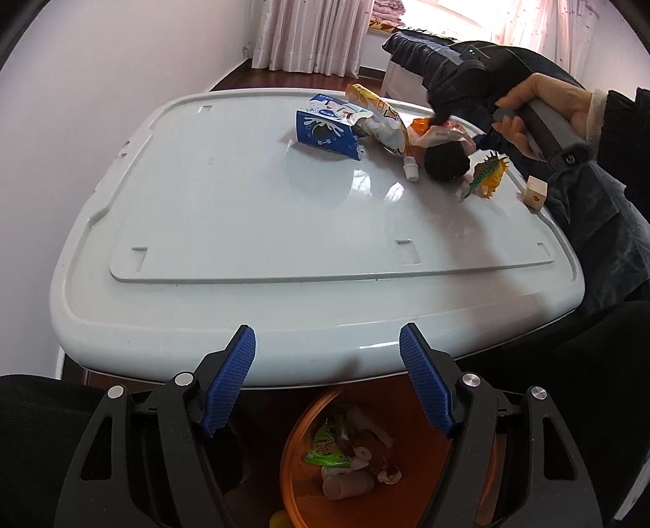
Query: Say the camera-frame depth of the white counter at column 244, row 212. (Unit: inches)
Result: approx. 8.3 in
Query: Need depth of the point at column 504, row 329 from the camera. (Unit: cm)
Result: approx. 17.9 cm
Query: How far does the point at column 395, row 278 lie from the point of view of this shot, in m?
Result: approx. 0.196 m
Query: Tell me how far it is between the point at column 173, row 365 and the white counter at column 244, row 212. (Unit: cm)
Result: approx. 13.7 cm
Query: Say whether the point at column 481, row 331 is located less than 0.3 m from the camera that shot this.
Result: yes
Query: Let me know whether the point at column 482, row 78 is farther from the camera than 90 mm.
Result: yes
